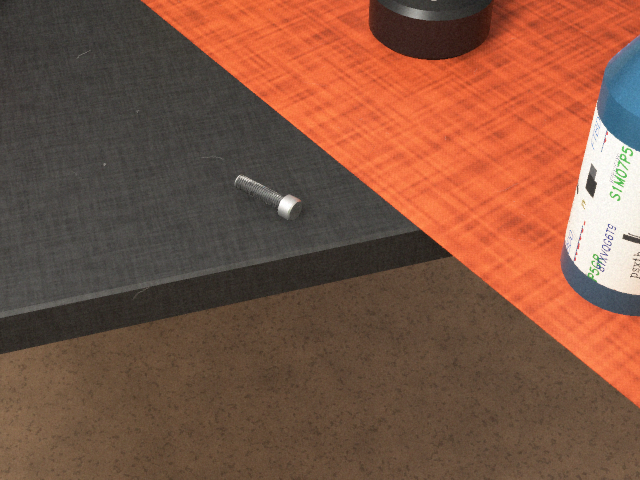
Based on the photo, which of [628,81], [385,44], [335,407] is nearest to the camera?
[628,81]

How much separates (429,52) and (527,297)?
19.9 cm

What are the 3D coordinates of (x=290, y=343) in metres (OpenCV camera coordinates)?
(-0.042, 0.147, 1.483)

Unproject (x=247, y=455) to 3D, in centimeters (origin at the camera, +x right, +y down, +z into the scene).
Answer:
(-9.4, 27.8, 135.0)

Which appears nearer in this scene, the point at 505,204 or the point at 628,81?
the point at 628,81

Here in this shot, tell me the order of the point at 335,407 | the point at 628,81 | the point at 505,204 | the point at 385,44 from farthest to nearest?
the point at 335,407 > the point at 385,44 > the point at 505,204 > the point at 628,81

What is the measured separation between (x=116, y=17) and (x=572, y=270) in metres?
0.349

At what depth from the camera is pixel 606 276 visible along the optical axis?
0.490 meters

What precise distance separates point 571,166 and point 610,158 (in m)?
0.128

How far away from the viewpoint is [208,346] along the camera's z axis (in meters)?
1.478

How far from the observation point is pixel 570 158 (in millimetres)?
585

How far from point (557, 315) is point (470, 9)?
0.720 feet

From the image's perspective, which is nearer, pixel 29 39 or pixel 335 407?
pixel 29 39

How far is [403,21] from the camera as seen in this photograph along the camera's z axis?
0.633 metres

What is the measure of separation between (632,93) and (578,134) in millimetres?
170

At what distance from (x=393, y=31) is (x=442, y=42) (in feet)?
0.101

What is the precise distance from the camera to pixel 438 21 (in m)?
0.627

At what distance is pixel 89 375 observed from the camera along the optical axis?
4.725 feet

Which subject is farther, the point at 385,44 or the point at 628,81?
the point at 385,44

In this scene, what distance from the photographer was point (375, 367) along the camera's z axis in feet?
4.769

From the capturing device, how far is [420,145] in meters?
0.592

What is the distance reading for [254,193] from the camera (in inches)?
21.75

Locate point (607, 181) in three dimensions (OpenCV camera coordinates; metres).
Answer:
(0.126, -0.026, 0.460)
